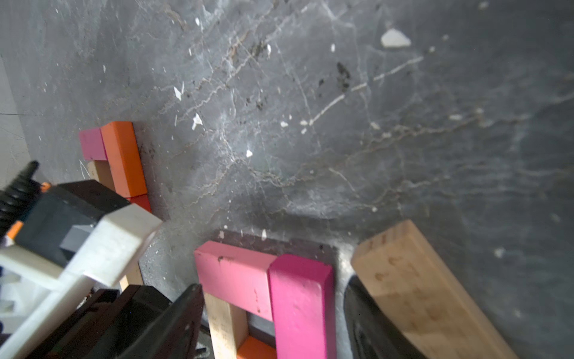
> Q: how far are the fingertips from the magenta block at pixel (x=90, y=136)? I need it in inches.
8.8 in
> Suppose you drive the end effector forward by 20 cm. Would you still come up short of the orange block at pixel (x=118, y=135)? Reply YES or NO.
NO
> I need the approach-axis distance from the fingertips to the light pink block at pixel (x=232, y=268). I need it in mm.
20 mm
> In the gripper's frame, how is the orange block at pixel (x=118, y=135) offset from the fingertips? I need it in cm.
13.1 cm left / 4.4 cm up / 9.9 cm forward
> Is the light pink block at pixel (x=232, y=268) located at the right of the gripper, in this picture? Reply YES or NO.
NO
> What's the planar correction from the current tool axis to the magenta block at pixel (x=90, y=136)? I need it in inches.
7.1 in left / 1.4 in up
